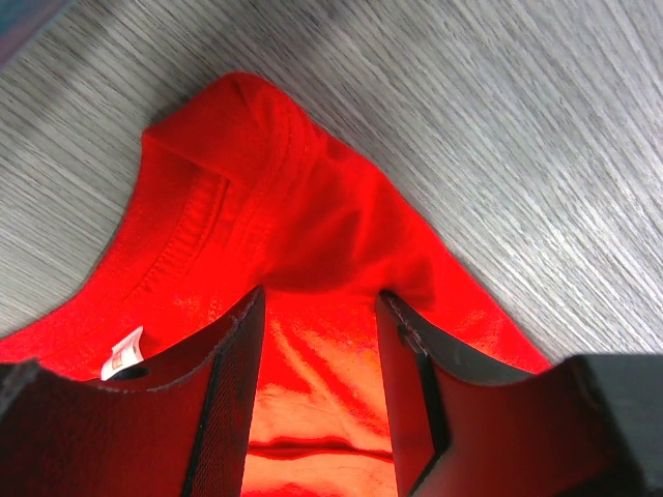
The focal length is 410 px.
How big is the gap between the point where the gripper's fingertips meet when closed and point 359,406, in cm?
5.5

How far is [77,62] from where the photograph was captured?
0.369 feet

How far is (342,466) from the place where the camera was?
7.54 inches

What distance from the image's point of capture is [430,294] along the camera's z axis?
146 mm

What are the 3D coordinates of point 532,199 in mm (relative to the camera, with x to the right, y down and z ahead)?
(66, -17, 132)

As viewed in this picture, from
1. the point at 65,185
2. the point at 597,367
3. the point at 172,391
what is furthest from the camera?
the point at 65,185

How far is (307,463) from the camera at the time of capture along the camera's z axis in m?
0.188

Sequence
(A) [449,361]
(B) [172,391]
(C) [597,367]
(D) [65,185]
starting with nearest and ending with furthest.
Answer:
(C) [597,367], (B) [172,391], (A) [449,361], (D) [65,185]

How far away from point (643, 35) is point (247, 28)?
0.348 feet

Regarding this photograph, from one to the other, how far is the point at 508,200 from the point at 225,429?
0.108 metres

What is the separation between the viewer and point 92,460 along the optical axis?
1.77 inches

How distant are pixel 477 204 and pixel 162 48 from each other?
105mm

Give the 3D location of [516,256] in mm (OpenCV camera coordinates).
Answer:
(65, 2, 144)

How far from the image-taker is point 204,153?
0.120 metres

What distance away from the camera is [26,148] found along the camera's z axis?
0.125 meters

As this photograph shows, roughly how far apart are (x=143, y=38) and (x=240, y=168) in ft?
0.140

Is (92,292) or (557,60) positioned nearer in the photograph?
(557,60)

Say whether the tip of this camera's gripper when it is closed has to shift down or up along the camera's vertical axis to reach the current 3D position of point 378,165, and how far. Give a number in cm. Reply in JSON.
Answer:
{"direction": "up", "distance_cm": 4.5}

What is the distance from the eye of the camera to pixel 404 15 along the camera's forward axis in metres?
0.106

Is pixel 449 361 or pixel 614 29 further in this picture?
pixel 614 29

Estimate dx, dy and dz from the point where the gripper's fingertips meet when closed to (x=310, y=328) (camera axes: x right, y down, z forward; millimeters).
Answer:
(-5, 11, 4)

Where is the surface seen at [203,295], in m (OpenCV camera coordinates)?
(-0.047, 0.016, 0.147)

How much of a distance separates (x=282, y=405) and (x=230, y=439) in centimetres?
8.2

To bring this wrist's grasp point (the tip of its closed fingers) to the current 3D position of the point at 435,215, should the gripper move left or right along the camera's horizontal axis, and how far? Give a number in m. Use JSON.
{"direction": "right", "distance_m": 0.038}

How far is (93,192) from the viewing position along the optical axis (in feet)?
0.435

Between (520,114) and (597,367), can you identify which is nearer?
(597,367)

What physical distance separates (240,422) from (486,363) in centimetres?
6.5
